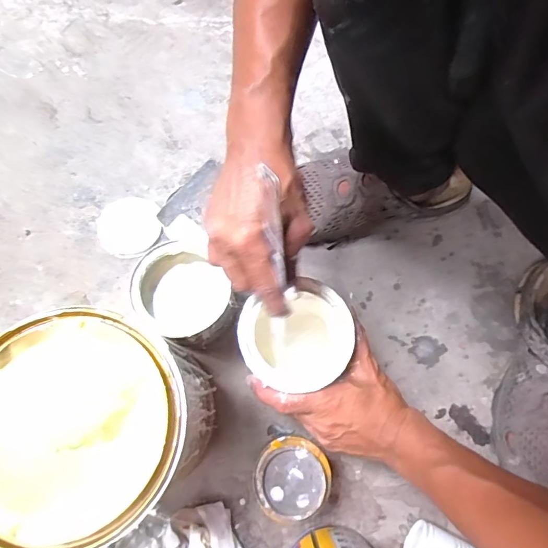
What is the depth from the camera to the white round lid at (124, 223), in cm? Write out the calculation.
Opposite edges: (95, 226), (162, 226)
Real size across the view ≈ 8.7 cm
Apparent size = 162 - 95 = 67 px
Focal length ≈ 410 px
Depth = focal length × real size / apparent size = 410 × 8.7 / 67 = 53.2 cm
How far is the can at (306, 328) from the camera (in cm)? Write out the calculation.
Opposite edges: (237, 335), (356, 336)
Real size across the view ≈ 12.2 cm
Apparent size = √((356 - 237)² + (336 - 335)²) = 119 px
Depth = focal length × real size / apparent size = 410 × 12.2 / 119 = 42.0 cm
